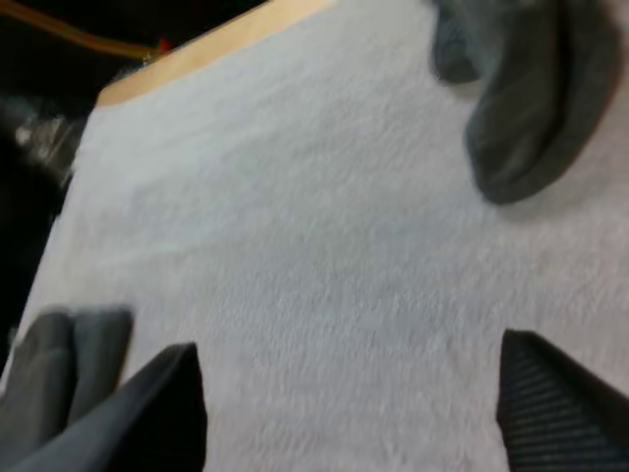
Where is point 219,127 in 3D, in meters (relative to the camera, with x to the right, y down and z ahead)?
(-0.098, -0.113, 0.575)

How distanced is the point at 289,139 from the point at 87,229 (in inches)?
12.07

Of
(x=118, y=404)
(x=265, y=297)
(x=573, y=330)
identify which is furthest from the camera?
(x=265, y=297)

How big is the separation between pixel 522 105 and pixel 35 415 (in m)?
0.485

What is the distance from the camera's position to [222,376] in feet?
1.499

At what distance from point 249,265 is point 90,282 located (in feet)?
0.797

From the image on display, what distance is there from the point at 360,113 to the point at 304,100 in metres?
0.069

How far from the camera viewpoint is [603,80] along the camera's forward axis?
34.1 centimetres

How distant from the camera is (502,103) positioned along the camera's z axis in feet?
1.133

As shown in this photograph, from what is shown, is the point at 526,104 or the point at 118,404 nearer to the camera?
the point at 118,404

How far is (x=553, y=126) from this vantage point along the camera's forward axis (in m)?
0.345

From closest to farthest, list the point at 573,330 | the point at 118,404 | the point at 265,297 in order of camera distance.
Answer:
1. the point at 118,404
2. the point at 573,330
3. the point at 265,297

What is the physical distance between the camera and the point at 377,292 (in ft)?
1.271

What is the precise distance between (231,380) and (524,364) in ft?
1.203

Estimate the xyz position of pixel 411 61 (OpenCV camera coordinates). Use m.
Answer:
(0.066, -0.135, 0.442)

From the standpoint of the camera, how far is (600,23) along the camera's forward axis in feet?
1.147

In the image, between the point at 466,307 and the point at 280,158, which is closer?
the point at 466,307

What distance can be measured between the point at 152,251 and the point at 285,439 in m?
0.261

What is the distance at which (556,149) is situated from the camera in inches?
13.57

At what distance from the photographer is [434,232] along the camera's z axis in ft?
1.229

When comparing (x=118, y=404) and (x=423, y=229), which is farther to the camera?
(x=423, y=229)

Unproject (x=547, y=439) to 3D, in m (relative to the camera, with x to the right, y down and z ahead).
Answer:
(0.036, 0.031, 0.096)

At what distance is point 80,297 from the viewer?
0.639 m
